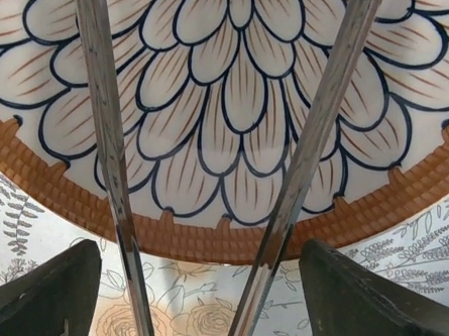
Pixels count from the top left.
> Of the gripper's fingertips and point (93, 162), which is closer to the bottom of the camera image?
The gripper's fingertips.
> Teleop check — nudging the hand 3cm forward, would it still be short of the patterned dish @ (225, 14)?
Yes.
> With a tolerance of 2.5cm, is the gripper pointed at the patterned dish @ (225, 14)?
No.
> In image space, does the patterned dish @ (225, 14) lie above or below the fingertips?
Above.
